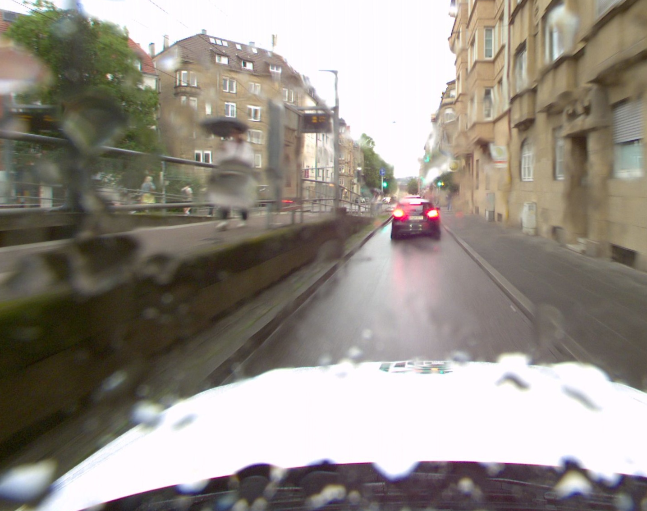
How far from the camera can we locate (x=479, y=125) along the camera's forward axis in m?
21.2

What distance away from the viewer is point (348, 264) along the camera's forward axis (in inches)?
392

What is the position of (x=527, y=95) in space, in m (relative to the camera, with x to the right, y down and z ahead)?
(7.03, -5.39, 13.53)

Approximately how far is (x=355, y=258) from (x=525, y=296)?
5.51 meters

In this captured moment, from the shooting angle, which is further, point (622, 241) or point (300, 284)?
point (622, 241)

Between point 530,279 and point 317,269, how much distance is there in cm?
391

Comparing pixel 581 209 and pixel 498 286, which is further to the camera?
pixel 581 209

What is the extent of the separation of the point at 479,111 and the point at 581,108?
12.8m

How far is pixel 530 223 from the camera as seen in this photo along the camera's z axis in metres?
14.0

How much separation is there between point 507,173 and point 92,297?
54.9 ft

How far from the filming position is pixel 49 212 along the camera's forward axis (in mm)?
3096

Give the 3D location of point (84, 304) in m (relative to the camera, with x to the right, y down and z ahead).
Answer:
(-1.42, 0.27, 3.11)

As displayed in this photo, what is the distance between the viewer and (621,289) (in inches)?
231

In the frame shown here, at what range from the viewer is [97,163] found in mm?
3433

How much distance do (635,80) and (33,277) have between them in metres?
9.07

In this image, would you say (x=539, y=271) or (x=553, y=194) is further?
(x=553, y=194)

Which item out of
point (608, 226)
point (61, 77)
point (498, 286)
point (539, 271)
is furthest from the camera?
point (608, 226)

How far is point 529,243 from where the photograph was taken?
11.8 m

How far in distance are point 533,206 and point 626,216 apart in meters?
6.46

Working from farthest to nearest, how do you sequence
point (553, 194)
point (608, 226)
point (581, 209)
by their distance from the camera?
point (553, 194) > point (581, 209) > point (608, 226)

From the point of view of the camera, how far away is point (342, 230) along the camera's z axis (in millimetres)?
13024

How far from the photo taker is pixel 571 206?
10.2 metres

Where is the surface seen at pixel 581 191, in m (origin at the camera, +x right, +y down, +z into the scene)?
(6.59, -1.54, 10.03)
